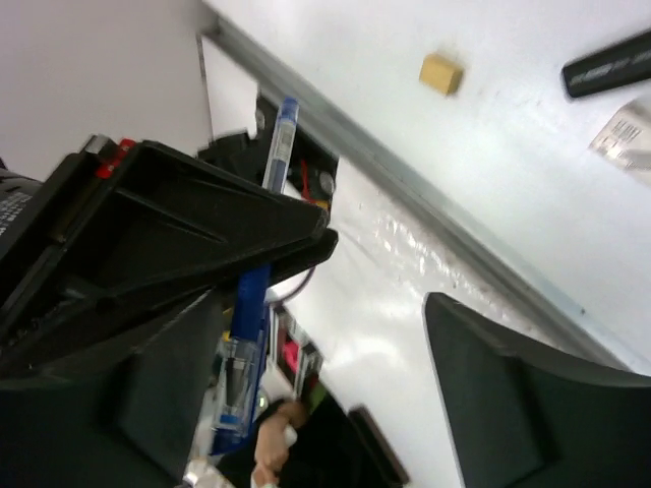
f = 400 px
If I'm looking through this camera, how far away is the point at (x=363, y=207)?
51.7 centimetres
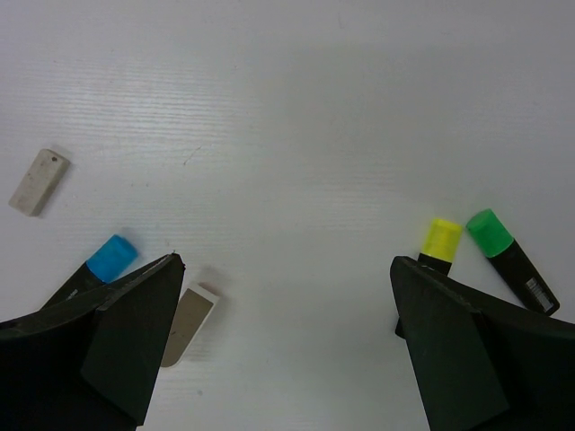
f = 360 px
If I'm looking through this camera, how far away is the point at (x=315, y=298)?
29.9 centimetres
